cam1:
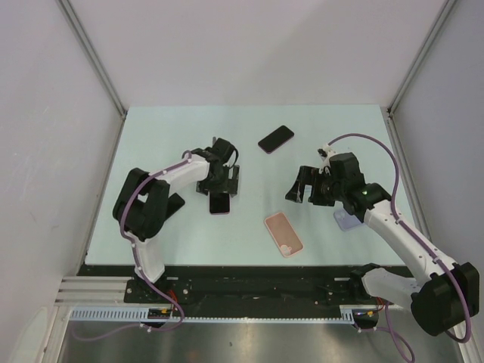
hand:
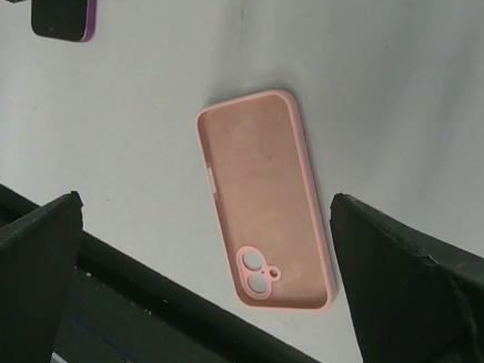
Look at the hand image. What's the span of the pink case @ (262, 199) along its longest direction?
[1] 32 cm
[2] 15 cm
2
